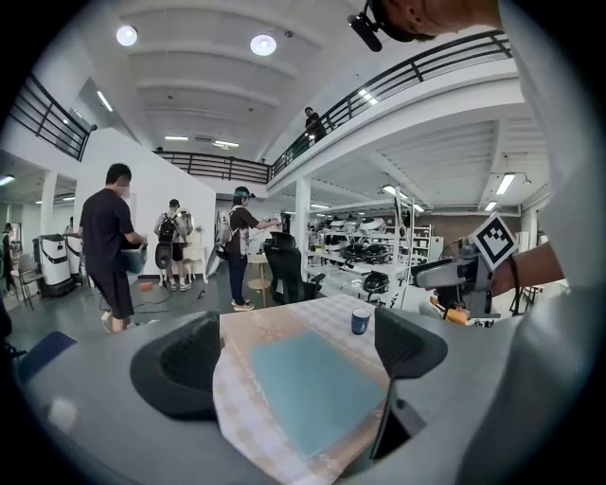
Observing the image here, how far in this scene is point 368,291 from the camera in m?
1.730

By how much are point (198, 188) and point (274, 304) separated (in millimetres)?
2918

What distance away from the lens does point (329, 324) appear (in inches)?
23.59

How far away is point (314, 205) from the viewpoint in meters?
5.787

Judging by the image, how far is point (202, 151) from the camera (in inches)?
226.49

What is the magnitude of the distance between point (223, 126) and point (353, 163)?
634.9cm

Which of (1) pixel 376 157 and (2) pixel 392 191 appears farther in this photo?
(2) pixel 392 191

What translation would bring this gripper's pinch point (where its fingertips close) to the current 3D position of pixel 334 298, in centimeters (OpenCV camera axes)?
(19.5, 31.6, 75.7)

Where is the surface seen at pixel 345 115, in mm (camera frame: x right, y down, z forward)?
(774, -2329, 2065)

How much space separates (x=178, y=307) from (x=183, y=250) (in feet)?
4.031

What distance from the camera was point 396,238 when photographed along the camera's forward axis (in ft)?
4.727

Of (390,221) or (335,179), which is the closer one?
(335,179)

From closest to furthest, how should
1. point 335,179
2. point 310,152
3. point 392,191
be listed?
point 310,152
point 392,191
point 335,179

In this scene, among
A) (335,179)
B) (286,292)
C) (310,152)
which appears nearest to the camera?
(286,292)

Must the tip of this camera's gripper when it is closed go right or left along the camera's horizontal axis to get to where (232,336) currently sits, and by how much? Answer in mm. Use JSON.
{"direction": "left", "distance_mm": 284}

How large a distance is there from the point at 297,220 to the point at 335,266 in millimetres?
1400

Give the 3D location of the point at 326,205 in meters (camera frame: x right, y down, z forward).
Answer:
(0.978, -1.535, 5.884)

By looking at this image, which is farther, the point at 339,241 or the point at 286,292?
the point at 339,241

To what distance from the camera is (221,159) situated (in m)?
4.160

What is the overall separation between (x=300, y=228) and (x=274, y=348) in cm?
276.8

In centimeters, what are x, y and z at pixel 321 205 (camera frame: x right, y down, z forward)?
(77.2, -152.5, 585.8)

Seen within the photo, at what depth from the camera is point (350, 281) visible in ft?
7.378

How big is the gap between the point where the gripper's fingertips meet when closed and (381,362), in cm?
49.7

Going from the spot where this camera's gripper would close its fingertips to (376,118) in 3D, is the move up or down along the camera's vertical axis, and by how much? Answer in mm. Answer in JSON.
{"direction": "up", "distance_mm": 1648}

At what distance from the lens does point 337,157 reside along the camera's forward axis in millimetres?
2083

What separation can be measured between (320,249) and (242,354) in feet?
8.111

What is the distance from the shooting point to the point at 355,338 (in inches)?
19.44
